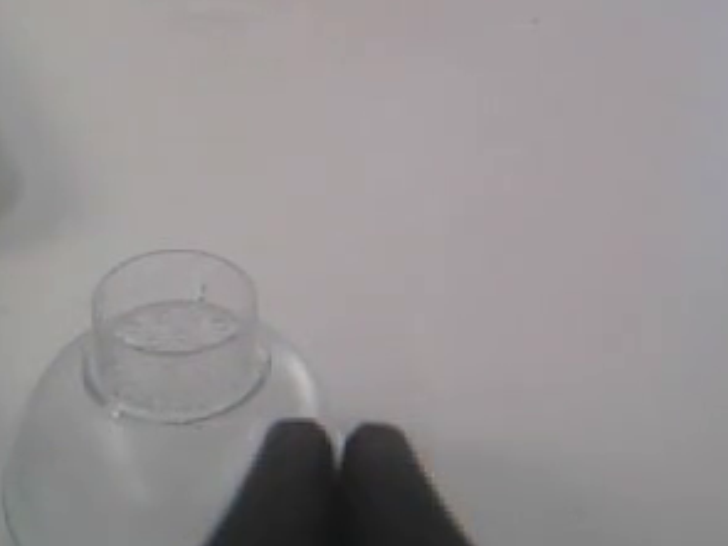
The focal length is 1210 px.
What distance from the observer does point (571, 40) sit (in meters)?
0.560

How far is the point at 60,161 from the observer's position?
0.457 meters

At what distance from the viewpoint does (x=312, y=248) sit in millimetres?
425

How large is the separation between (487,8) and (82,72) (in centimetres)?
19.7

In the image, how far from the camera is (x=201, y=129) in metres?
0.480

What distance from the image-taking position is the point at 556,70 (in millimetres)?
536

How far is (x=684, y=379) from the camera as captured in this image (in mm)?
385

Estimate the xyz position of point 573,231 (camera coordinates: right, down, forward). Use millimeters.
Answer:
(76, -15, 443)

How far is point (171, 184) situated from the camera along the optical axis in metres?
0.450

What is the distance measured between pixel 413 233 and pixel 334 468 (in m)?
0.330

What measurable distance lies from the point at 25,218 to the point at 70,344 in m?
0.071

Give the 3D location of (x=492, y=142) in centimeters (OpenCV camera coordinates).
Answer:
(5.1, -5.3, 48.7)

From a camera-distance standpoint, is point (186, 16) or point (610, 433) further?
point (186, 16)

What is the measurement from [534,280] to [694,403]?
0.230 ft

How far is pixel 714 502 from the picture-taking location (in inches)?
13.68

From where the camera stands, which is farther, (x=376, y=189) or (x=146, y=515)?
(x=376, y=189)

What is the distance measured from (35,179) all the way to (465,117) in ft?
0.573

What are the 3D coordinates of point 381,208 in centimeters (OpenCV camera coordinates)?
(0.6, -2.4, 44.6)

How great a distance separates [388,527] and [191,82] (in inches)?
17.00

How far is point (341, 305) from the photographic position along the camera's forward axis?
15.83 inches

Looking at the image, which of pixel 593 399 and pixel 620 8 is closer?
pixel 593 399
